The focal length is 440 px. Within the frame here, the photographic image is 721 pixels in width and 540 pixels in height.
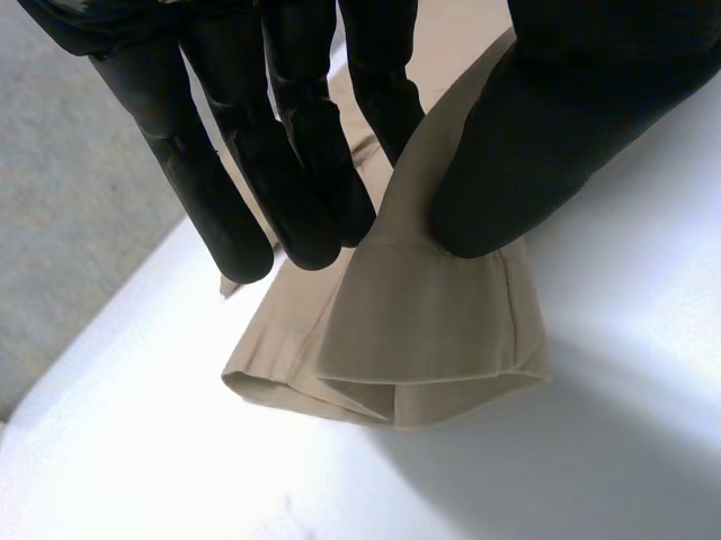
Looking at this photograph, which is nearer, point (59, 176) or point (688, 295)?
point (688, 295)

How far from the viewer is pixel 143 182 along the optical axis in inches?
25.58

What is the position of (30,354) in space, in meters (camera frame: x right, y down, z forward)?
(-0.479, 0.118, 0.635)

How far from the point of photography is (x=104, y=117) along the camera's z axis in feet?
2.00

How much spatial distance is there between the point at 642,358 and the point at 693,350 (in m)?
0.02

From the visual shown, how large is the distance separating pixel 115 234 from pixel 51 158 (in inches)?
5.00

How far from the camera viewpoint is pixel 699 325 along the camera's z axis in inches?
8.86

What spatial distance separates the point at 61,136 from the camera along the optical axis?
1.944 ft

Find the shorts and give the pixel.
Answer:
[428,350]

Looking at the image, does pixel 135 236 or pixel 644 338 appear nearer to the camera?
pixel 644 338

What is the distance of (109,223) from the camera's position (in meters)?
0.64

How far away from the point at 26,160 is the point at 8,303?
0.653ft

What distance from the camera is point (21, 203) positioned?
589mm

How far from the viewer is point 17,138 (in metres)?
0.57

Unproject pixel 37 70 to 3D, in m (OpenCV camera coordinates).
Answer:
(-0.418, -0.263, 0.566)

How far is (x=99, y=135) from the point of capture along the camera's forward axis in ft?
2.01

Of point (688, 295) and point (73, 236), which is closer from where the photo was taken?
point (688, 295)

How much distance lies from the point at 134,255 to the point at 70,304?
0.11 meters
